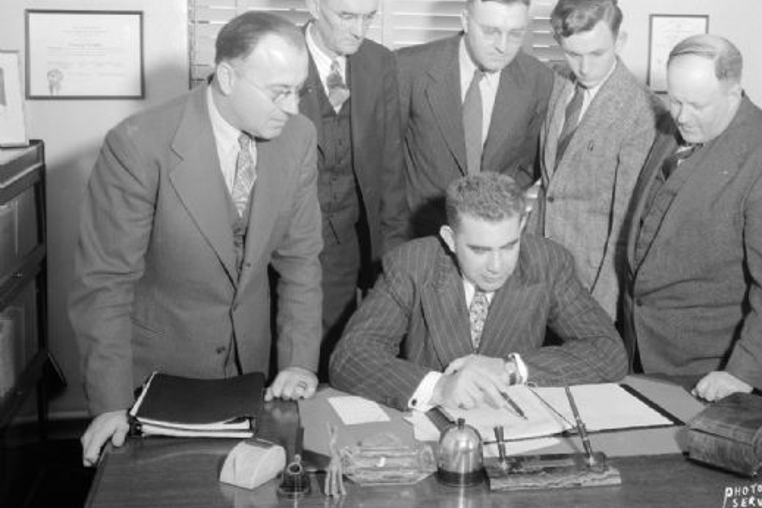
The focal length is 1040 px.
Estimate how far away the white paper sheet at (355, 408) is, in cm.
232.4
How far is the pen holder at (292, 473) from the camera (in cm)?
187.9
